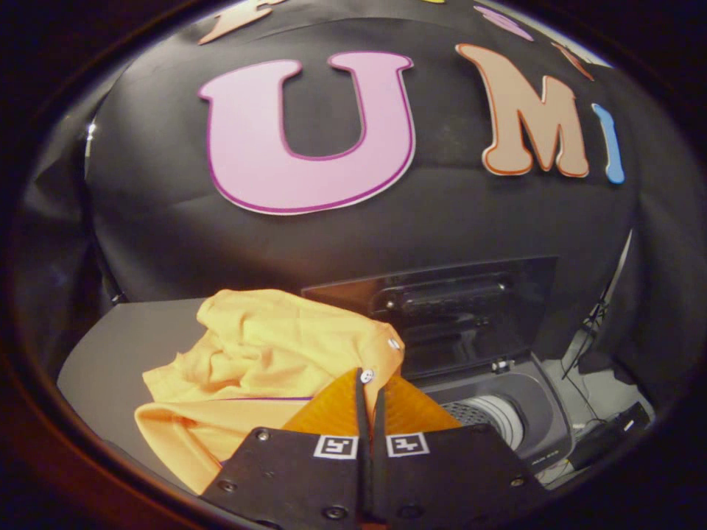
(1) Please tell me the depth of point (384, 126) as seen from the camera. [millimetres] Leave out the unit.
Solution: 243
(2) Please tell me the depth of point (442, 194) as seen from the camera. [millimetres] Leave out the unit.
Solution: 278
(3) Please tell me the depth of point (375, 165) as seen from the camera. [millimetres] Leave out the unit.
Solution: 262
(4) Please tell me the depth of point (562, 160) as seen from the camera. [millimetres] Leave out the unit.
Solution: 256
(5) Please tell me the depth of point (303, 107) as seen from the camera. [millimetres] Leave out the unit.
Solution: 230
